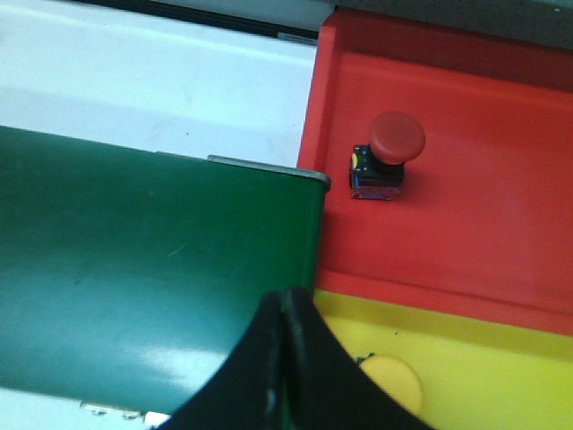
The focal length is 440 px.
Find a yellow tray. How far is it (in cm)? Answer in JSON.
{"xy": [483, 357], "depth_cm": 31.2}
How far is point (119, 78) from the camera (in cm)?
38.6
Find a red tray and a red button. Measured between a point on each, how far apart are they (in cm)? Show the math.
Red tray: at (502, 224), depth ≈ 35.5 cm
Red button: at (386, 159), depth ≈ 29.0 cm
Gap across the image ≈ 11.7 cm
Depth gap = 35.5 - 29.0 = 6.5 cm
Total distance = sqrt(gap across the image^2 + depth gap^2) = sqrt(11.7^2 + 6.5^2) = 13.4 cm
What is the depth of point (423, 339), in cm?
31.3
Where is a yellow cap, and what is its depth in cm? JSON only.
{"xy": [391, 381], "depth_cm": 23.1}
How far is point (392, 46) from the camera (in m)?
0.40
